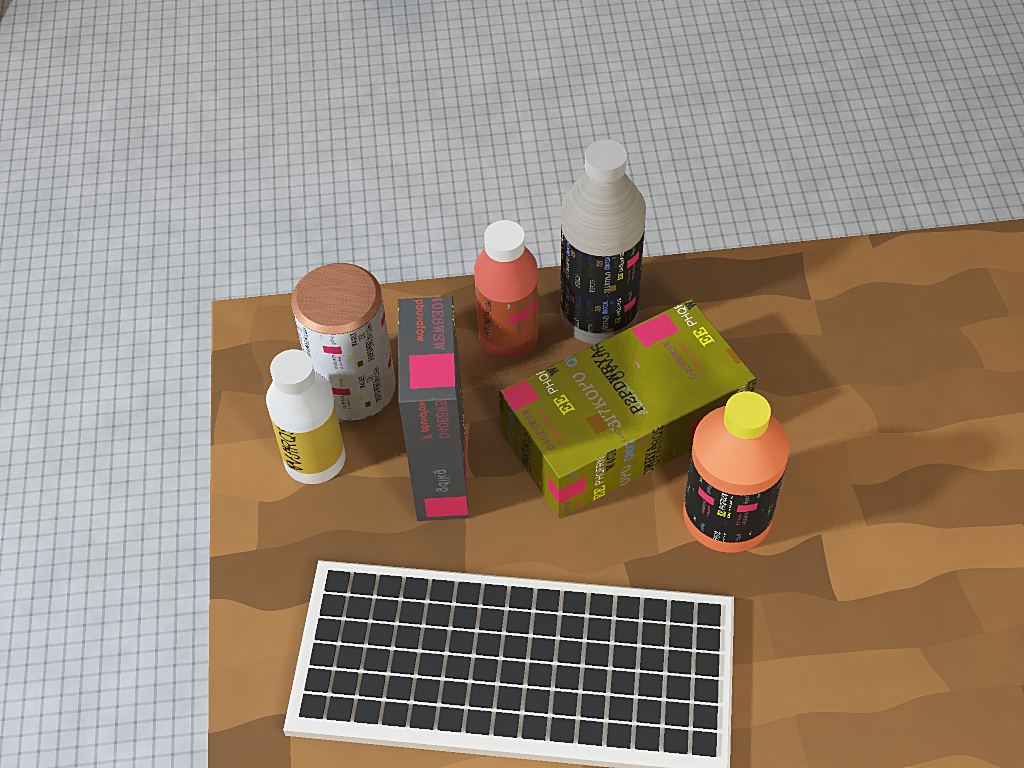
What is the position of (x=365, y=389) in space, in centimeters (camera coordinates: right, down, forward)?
(-11.2, 0.4, 111.1)

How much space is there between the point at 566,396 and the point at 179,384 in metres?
1.371

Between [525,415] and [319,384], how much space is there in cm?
15.2

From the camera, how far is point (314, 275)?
107.3 centimetres

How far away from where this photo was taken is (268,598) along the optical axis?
106.0 cm

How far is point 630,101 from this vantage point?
266.4 cm

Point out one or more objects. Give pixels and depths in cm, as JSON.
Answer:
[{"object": "box", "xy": [432, 407], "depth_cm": 96.8}]

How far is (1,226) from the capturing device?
99.51 inches

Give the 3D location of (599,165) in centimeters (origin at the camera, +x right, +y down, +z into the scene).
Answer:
(6.2, -15.6, 104.0)

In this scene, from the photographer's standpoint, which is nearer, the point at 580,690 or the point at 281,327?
the point at 580,690

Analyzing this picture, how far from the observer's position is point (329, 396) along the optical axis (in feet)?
3.459

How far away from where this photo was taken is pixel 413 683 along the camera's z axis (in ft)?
3.296

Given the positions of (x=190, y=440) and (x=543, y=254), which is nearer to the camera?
(x=190, y=440)

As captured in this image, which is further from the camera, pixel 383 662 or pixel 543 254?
pixel 543 254

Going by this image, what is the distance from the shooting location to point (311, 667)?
1.013 meters

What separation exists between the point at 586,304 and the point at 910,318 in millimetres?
271

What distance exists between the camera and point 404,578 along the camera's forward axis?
3.447ft

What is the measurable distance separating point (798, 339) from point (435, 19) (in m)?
1.792
